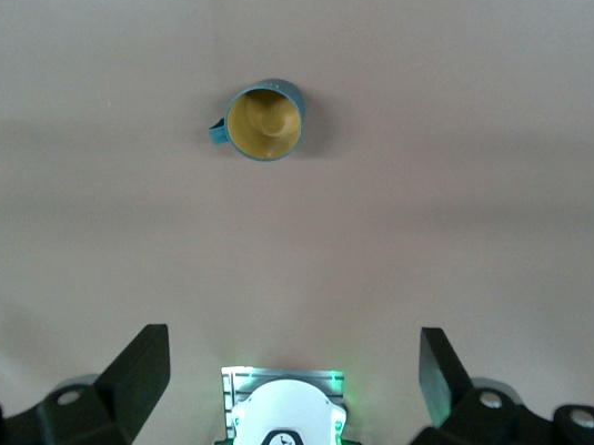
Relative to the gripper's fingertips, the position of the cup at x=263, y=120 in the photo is higher.
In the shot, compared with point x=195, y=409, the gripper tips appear higher.
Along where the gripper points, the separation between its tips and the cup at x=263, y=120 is 39.4 cm.
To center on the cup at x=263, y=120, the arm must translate left.
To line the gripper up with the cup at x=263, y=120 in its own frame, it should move 6.5 cm to the left and 9.1 cm up.
